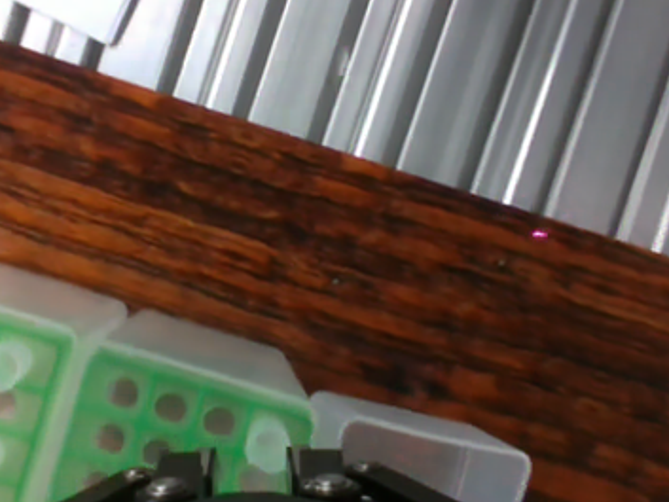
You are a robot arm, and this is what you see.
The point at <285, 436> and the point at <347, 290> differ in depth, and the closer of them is the point at <285, 436>.
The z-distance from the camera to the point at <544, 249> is 17.3 inches.
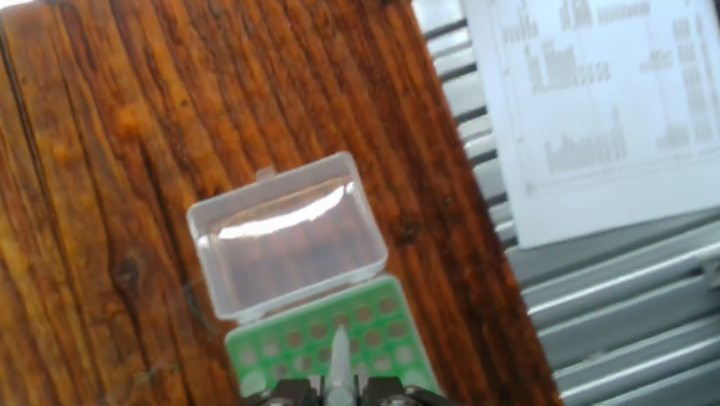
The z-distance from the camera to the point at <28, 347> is 21.5 inches.
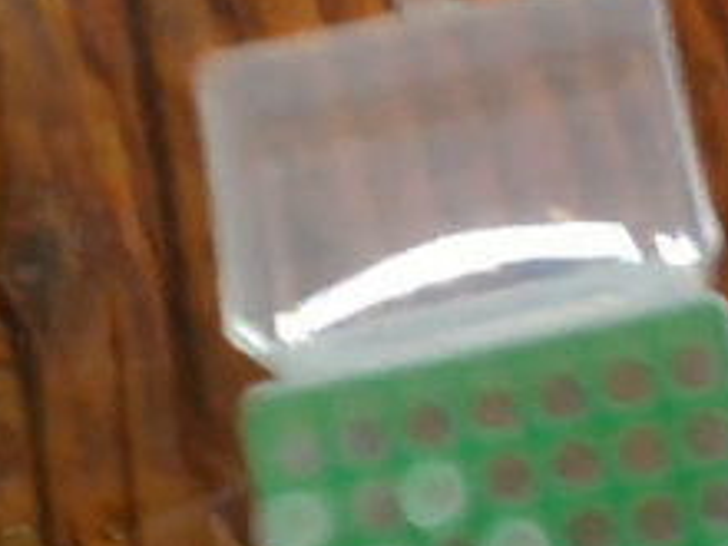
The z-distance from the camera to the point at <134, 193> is 20.4 inches.
